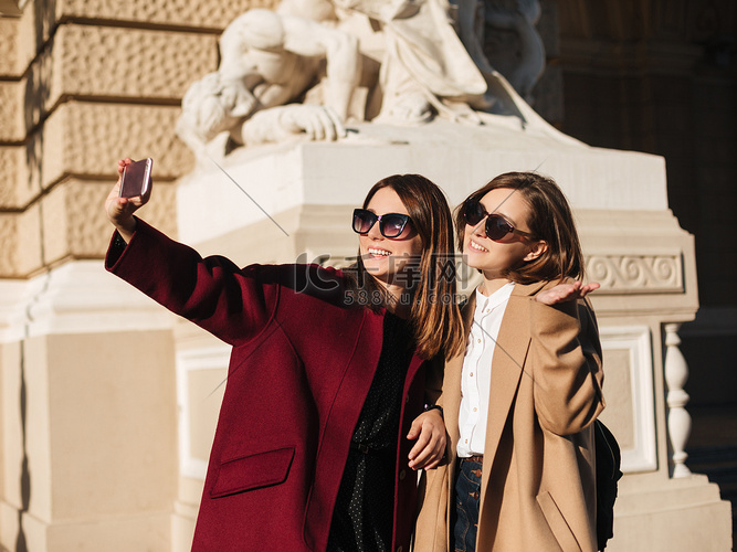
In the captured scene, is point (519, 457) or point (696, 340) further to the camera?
point (696, 340)

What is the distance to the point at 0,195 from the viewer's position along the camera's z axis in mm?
5831

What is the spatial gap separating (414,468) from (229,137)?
9.78ft

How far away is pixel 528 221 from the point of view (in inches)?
81.3

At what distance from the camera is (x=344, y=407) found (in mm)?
2083

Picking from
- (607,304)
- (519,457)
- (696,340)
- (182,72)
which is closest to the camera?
(519,457)

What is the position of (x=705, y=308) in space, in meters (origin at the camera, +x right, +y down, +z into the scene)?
(4.15, 0.40, 11.41)

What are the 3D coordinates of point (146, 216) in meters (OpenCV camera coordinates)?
(-1.19, -0.32, 5.01)

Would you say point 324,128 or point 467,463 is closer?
point 467,463

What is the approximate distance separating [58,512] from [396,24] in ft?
9.49

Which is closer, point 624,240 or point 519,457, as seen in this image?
point 519,457

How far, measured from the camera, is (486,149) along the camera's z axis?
13.2 feet

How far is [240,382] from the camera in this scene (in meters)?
2.09

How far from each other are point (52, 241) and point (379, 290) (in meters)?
3.44

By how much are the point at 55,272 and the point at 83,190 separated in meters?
0.51

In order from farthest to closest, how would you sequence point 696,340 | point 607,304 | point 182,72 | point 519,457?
point 696,340 → point 182,72 → point 607,304 → point 519,457

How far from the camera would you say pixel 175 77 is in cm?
515

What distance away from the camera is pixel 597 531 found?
212 cm

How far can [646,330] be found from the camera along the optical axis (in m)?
4.08

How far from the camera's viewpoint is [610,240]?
404cm

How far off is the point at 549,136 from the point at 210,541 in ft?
10.2

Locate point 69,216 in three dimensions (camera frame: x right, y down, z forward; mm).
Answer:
(-1578, -312, 4917)

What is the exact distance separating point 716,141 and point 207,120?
29.9ft
